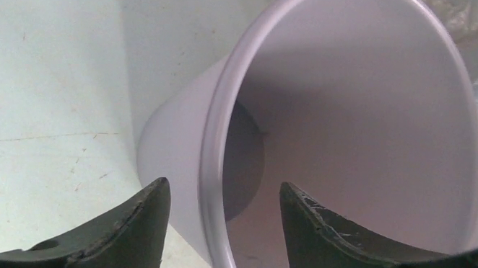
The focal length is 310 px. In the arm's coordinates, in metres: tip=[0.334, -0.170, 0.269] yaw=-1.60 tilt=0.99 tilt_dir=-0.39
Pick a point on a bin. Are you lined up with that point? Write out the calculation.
Bin: pixel (351, 122)
Going straight down, the gripper lands at: (124, 169)
Gap right in the image ≈ 0.199 m
Gap up in the image ≈ 0.051 m
Image right, in the arm's axes = (cos(yaw), sin(yaw)) = (cos(-1.60), sin(-1.60)) = (-0.029, -1.000)
Image up, in the arm's axes = (-sin(yaw), cos(yaw)) = (1.000, -0.029)
Move = gap right * image right + gap up * image up = 0.199 * (-0.029, -1.000) + 0.051 * (1.000, -0.029) = (0.045, -0.200) m
New position = tip + move = (0.334, -0.170) + (0.045, -0.200) = (0.379, -0.370) m
Length of the move = sqrt(0.045^2 + (-0.200)^2) = 0.205 m
Lined up (within 0.02 m)? 0.205 >= 0.02, so no
